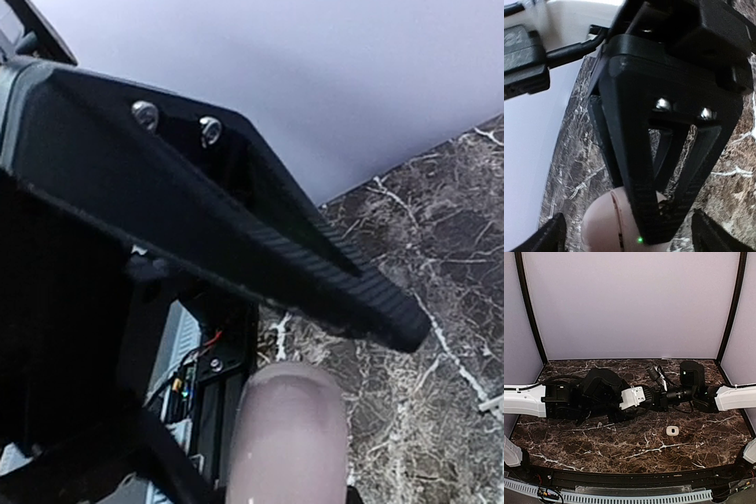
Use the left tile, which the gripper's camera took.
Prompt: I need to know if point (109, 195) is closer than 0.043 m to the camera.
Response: No

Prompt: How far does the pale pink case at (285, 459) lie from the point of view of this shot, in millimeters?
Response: About 69 mm

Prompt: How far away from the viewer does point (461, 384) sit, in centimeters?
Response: About 32.9 cm

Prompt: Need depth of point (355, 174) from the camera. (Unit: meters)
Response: About 0.696 m

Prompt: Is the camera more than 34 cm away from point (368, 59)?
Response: Yes

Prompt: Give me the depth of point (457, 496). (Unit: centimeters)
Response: About 26.3 cm

